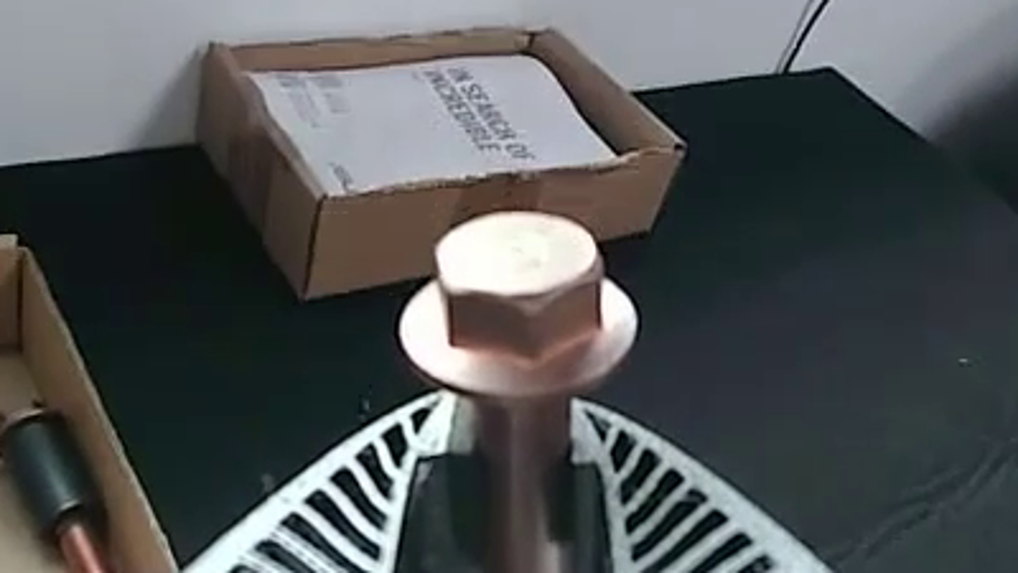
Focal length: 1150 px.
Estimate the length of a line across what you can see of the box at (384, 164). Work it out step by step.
True size ~ 21.0 cm
Edges: (221, 173), (684, 148)
Size in pixels = sqrt((684 - 221)**2 + (173 - 148)**2) = 464 px
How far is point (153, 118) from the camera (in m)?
0.504
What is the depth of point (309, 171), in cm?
44.9
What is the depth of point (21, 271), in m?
0.399
